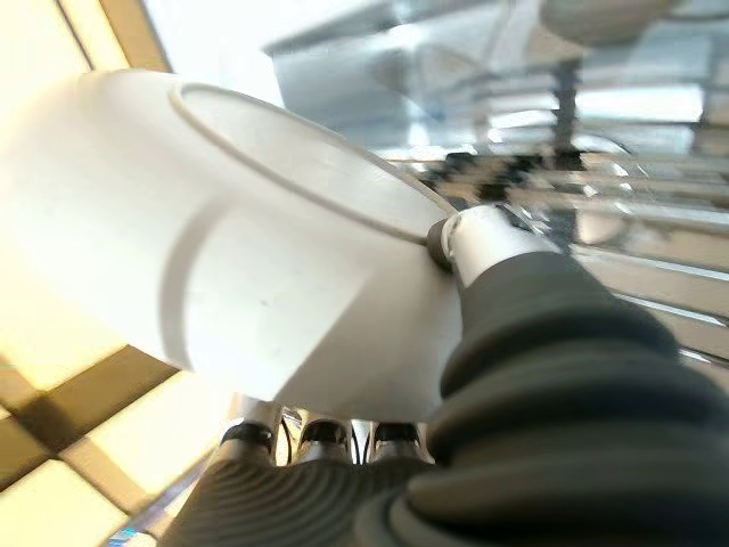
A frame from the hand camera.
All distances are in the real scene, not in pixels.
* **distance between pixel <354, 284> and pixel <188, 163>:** 5.1 cm
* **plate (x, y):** <228, 241>
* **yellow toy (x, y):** no yellow toy in this image
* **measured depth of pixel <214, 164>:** 8.9 cm
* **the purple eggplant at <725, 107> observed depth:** not found
